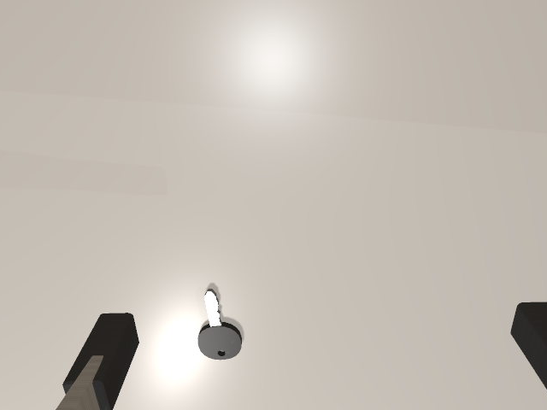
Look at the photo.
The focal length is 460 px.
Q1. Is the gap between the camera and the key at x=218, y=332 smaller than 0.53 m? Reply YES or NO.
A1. YES

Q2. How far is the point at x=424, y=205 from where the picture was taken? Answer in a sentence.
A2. I'd estimate 0.199 m.

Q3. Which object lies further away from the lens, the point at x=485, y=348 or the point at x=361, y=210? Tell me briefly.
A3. Probably the point at x=485, y=348.

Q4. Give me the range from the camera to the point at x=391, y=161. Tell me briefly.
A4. Depth: 0.191 m.

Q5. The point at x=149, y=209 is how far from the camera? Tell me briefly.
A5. Looks like 0.204 m.

